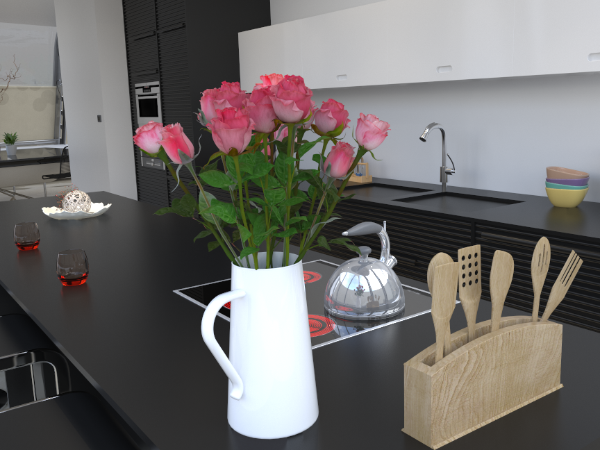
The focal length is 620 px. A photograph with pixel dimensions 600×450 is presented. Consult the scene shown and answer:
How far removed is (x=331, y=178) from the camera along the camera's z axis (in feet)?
3.29

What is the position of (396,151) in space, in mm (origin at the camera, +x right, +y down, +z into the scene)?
(692, -527, 4403)

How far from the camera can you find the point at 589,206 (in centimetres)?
309

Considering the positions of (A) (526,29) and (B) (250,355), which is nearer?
(B) (250,355)

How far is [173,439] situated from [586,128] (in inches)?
114

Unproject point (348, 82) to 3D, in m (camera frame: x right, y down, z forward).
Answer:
(0.33, -0.98, 4.21)

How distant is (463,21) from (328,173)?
2.72m

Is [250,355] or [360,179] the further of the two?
[360,179]

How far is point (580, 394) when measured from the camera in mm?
1139

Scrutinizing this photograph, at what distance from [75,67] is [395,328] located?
622cm

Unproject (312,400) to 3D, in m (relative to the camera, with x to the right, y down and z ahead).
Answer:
(0.02, 0.30, 1.06)

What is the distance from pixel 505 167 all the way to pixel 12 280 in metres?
2.75

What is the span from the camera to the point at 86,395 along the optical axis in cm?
149

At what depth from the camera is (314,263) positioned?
214cm

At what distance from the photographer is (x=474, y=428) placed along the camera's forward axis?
103 cm

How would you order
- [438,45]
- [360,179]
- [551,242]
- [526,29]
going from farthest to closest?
[360,179] → [438,45] → [526,29] → [551,242]

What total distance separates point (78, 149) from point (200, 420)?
6524 mm

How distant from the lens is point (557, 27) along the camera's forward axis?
2.90m

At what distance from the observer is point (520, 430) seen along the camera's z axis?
1.02 metres

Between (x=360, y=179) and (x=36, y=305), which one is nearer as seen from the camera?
(x=36, y=305)

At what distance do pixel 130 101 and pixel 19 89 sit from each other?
715cm

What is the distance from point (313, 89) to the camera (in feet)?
15.8

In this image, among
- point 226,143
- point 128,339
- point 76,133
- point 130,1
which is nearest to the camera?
point 226,143
